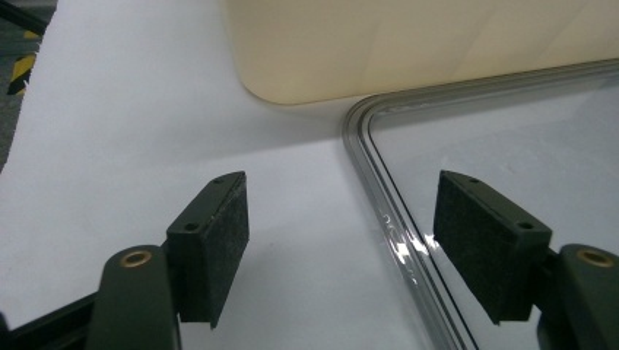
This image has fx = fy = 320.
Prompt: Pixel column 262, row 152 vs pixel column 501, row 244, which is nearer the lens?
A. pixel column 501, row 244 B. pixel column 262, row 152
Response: A

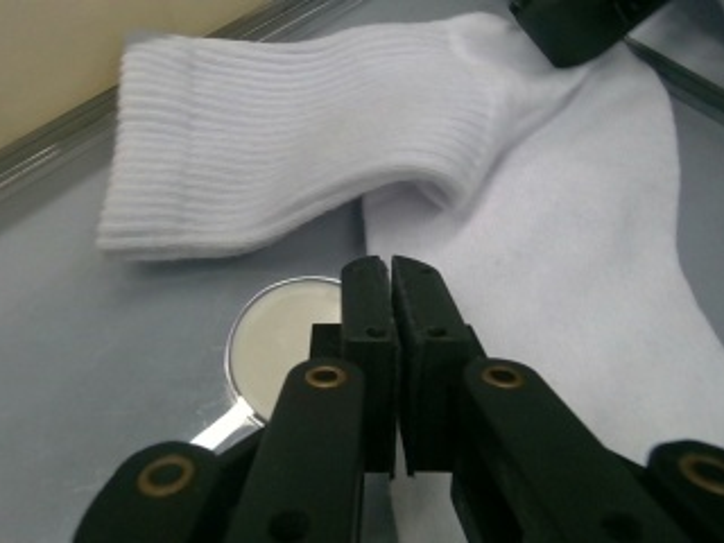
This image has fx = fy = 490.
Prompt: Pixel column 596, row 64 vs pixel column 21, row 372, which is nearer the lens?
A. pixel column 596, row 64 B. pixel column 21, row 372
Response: B

